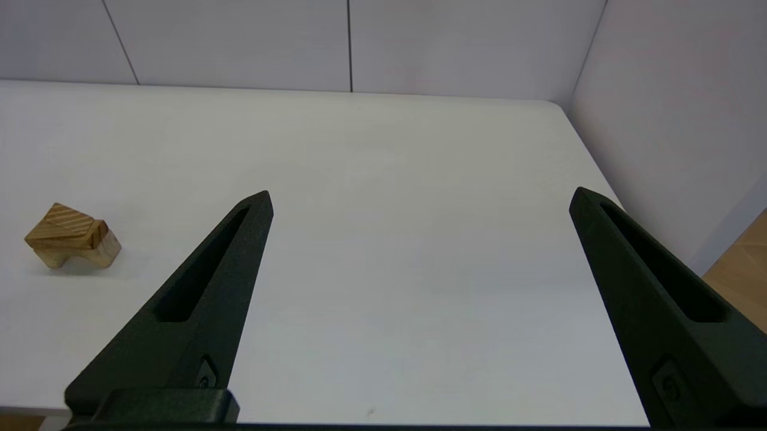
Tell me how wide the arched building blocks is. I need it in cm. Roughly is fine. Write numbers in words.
seven centimetres
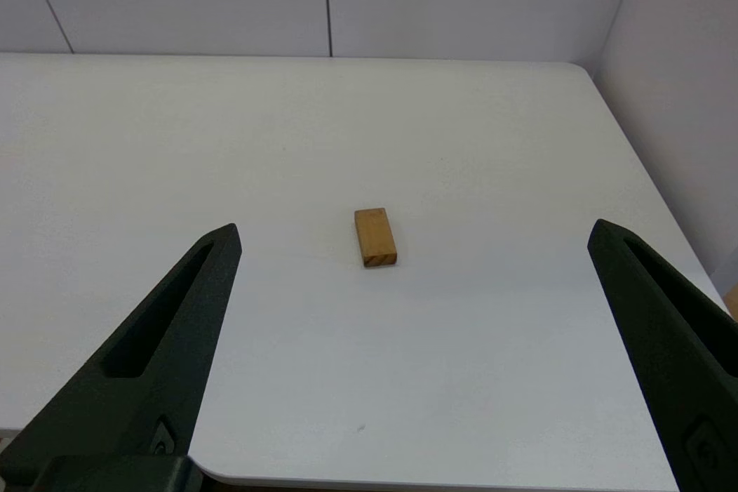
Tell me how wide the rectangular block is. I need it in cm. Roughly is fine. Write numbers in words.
three centimetres
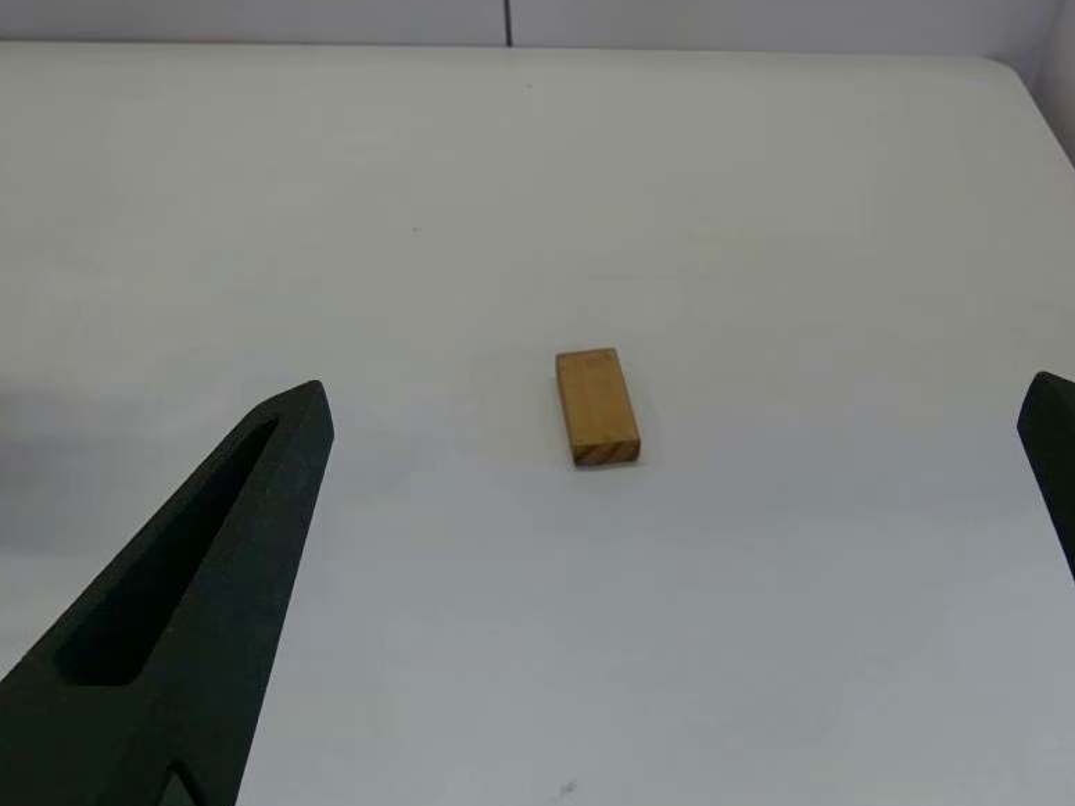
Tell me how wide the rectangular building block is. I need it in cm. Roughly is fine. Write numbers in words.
three centimetres
